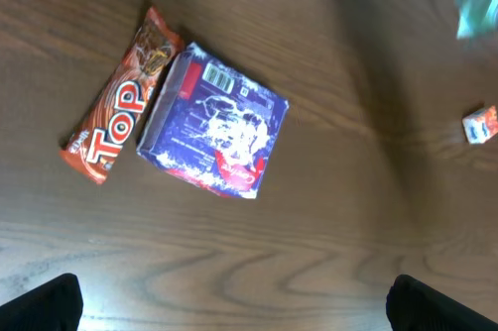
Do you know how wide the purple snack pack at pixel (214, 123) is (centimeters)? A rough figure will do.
13

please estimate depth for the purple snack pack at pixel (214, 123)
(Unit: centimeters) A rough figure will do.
32

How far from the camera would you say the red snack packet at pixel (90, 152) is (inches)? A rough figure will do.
12

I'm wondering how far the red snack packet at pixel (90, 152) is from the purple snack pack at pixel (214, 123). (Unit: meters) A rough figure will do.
0.12

